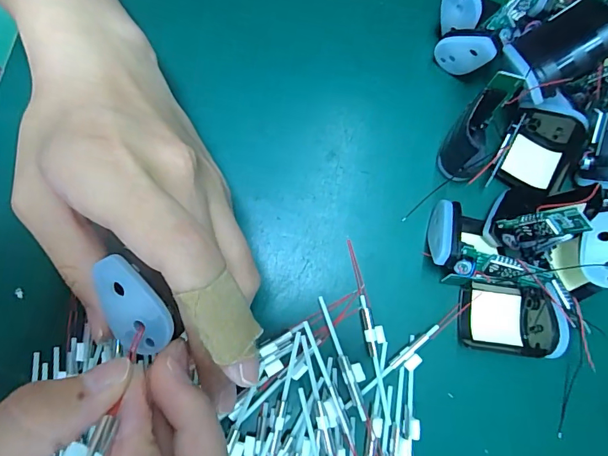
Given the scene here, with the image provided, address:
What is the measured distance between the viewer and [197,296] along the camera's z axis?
4.42 inches

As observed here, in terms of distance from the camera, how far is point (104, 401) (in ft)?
0.38

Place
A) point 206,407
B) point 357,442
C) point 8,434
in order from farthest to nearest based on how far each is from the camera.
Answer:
point 357,442 > point 206,407 > point 8,434

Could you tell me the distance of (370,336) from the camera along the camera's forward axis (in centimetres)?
20.5

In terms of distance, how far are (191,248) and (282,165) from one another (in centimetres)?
13.1

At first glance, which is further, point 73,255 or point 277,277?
point 277,277

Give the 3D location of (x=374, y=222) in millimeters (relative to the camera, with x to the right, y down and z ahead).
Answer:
(37, -3, 222)

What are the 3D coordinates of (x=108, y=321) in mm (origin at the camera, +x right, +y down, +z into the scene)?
(-67, 32, 144)

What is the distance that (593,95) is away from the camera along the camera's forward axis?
0.22 m

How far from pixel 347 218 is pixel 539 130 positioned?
116mm

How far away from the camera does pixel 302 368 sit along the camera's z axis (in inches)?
7.88

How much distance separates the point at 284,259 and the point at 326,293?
0.092 ft

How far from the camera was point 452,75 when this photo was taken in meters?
0.24

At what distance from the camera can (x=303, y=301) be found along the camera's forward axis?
0.701ft

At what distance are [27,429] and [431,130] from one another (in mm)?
219

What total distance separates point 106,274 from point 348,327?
0.391ft

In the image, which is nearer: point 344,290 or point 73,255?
point 73,255

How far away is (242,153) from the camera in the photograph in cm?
24.1

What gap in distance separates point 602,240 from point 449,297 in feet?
0.24

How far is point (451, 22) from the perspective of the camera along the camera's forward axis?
0.748 feet

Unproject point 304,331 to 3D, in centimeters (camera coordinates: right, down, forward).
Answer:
(0.0, 5.0, 20.5)

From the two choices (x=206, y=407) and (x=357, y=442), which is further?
(x=357, y=442)

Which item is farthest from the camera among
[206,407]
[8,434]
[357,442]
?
[357,442]
